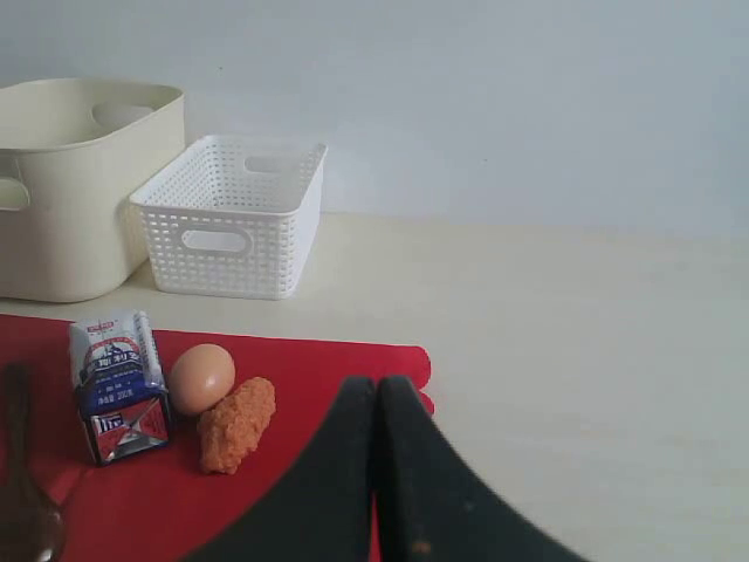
> Suppose a robot must pull the red cloth at (144, 508), not push it, so it ends up further off-centre in the image. Which side of the red cloth at (144, 508) should the gripper hold, right or left?
Left
> If this photo were flipped top-to-bottom, on which side of centre would the egg at (201, 377) be: left or right?
Left
> From the camera's view, to sweep the egg at (201, 377) away from the gripper, do you sweep to the right?
No
